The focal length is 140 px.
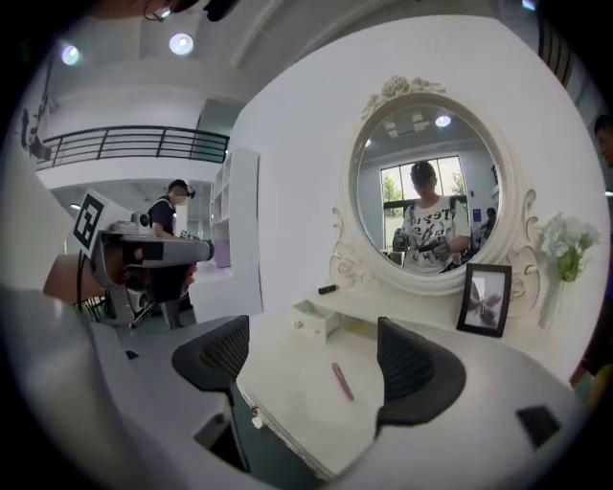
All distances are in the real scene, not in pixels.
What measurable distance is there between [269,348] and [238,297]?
97.5 centimetres

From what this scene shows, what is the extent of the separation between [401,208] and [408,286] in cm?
25.0

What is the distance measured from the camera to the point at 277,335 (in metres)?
0.418

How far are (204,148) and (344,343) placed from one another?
420.0 cm

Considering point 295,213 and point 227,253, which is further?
point 227,253

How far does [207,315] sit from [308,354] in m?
1.101

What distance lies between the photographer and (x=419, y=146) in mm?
354

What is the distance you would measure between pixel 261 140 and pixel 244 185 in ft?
1.751

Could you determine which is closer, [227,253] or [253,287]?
[253,287]

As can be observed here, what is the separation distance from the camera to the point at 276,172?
1009 mm

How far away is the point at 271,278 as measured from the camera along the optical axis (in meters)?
1.124

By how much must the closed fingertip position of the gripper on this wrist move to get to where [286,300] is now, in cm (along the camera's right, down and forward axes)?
(-13.9, 34.7, 86.9)

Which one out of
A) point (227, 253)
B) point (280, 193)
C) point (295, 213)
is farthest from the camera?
point (227, 253)

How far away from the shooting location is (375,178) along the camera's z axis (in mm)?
467

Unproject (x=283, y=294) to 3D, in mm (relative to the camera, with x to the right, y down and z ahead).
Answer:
(-177, 361, 1005)

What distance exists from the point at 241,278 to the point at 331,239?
3.079ft

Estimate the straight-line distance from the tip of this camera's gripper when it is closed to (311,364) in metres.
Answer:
0.312

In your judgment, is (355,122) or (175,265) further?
(355,122)

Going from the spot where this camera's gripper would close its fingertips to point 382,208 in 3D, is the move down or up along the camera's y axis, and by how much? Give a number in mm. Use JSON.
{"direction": "up", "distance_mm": 178}

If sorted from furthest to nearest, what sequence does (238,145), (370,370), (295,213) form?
(238,145) → (295,213) → (370,370)

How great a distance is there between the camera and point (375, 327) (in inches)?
16.78

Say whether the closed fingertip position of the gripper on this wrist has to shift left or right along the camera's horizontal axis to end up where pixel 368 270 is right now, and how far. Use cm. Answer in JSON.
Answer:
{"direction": "right", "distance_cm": 21.9}

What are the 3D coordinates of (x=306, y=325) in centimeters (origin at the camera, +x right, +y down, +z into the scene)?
(-0.2, 24.9, 40.8)

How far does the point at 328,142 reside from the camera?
2.046 ft

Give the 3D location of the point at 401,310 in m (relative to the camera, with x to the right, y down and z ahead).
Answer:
(0.281, 0.198, 0.367)

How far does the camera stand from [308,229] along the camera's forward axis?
2.504 ft

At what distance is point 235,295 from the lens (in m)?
1.151
